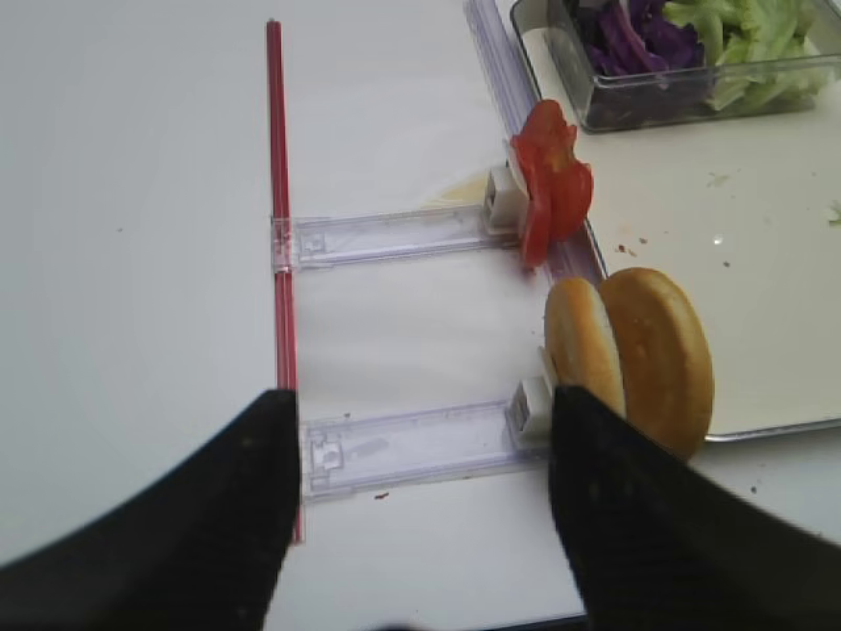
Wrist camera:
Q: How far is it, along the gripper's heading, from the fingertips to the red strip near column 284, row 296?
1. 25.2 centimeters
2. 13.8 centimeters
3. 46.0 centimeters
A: 1.
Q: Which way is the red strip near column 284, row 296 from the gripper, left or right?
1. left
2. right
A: 1.
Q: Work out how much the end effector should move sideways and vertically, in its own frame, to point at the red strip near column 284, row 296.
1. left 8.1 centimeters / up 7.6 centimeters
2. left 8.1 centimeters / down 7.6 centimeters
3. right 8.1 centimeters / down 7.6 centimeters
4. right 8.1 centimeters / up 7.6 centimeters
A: 2.
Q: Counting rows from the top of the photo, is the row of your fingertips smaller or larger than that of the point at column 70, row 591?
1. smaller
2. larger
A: 1.
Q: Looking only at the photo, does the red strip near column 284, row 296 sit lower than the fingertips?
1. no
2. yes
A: 1.
